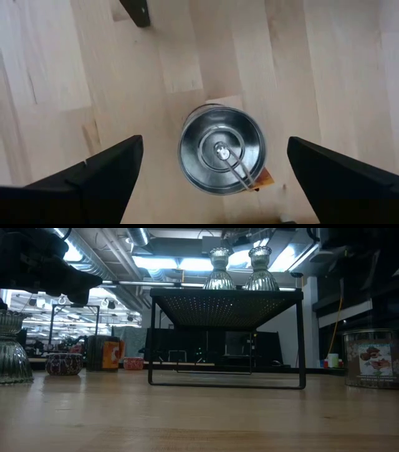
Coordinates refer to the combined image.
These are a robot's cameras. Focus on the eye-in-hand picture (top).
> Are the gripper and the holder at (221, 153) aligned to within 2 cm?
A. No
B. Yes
A.
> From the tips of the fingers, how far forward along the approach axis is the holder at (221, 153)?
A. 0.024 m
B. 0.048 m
B.
